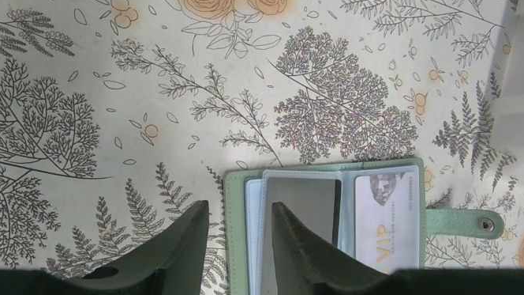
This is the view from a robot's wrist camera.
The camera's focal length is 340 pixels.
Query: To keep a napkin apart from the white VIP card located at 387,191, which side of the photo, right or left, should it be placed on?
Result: left
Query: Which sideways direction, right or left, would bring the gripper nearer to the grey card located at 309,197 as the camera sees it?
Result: right
